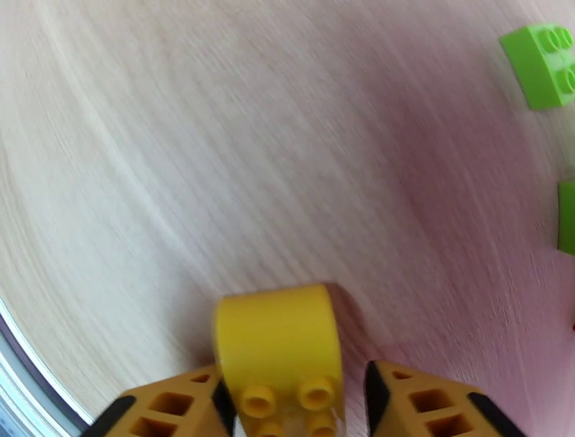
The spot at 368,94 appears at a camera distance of 3.1 in.
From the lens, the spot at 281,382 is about 2.7 in away.
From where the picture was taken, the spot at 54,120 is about 2.8 in away.
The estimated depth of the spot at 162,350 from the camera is 3.4 in.
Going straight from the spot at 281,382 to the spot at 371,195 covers 2.2 in.
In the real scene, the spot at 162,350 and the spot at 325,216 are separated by 2.7 in, point to point.
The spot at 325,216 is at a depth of 3.3 in.
